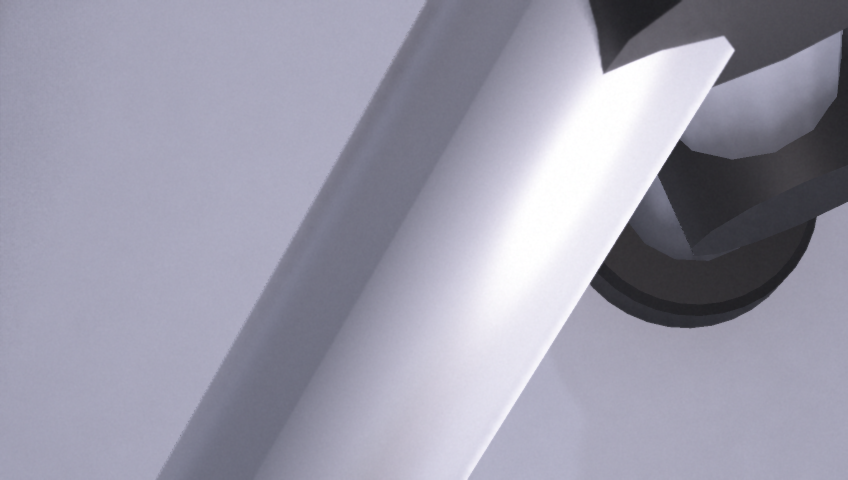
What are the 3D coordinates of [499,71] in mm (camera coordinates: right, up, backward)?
(15, 33, -339)

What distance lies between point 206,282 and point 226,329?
0.89 inches

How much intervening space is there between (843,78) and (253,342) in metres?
0.260

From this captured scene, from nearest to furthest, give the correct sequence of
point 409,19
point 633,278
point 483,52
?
point 483,52
point 633,278
point 409,19

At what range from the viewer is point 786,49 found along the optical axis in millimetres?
374

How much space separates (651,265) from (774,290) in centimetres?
5.6

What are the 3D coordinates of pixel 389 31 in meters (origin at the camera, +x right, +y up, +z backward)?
(-0.015, 0.093, -0.764)

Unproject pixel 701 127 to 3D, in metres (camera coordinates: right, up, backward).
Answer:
(0.083, 0.034, -0.512)

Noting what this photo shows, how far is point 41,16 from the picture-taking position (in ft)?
2.513

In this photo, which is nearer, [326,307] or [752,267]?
[326,307]

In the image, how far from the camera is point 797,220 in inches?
23.84

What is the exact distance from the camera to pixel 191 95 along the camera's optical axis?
2.483 feet

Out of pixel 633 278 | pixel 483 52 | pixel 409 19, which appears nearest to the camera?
pixel 483 52

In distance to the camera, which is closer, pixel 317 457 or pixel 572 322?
pixel 317 457

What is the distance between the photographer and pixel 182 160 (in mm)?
750

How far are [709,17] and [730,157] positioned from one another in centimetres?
22.1

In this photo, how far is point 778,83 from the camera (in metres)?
0.459

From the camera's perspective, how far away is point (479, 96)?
1.119ft

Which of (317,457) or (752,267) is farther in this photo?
(752,267)

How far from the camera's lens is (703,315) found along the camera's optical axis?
0.701 metres

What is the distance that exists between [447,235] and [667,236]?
0.344 m

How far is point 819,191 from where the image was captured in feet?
1.857

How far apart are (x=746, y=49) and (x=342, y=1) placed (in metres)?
0.424
